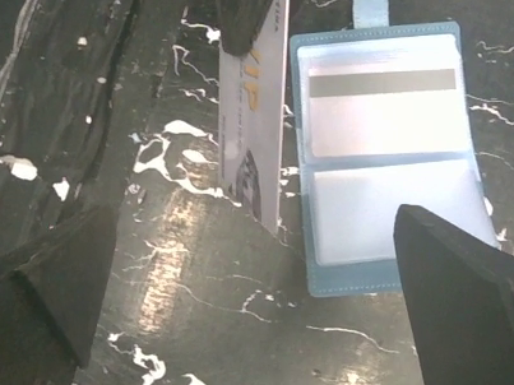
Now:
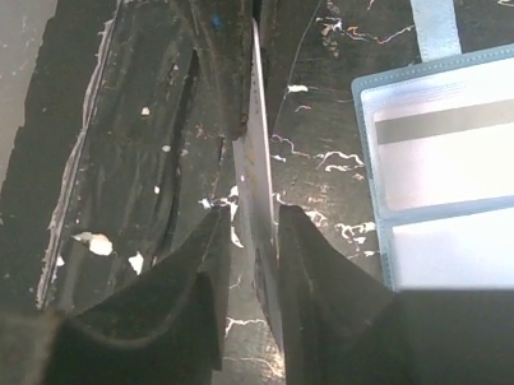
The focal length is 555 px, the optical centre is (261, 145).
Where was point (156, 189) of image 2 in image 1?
[87, 119]
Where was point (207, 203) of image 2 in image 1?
[137, 137]
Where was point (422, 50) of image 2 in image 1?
[356, 18]
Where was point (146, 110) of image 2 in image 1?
[82, 40]
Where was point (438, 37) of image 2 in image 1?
[371, 8]
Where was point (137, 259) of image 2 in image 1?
[62, 185]
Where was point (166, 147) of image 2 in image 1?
[101, 78]
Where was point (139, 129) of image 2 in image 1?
[74, 58]
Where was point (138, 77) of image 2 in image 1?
[76, 6]
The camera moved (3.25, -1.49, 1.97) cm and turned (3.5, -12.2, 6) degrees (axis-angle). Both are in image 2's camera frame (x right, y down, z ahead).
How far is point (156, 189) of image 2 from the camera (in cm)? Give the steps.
In image 1: (87, 119)
Lens distortion: small
Without the rotation = (87, 119) rotated by (-3.5, 12.2, -6) degrees = (210, 165)
Disparity in x = 210 - 156 = 54 px
Pixels from centre = 210 - 261 = -51 px
Depth = (focal length * move right - pixels from centre * move ahead) / disparity = (555 * 3.25 - (-51) * 1.97) / 54 = (1803.75 - (-100.47)) / 54 = 1904.22 / 54 = 35.3 cm
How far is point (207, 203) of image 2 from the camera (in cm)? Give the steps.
In image 1: (137, 137)
Lens distortion: small
Without the rotation = (137, 137) rotated by (-3.5, 12.2, -6) degrees = (259, 177)
Disparity in x = 259 - 207 = 52 px
Pixels from centre = 259 - 261 = -2 px
Depth = (focal length * move right - pixels from centre * move ahead) / disparity = (555 * 3.25 - (-2) * 1.97) / 52 = (1803.75 - (-3.94)) / 52 = 1807.69 / 52 = 34.8 cm
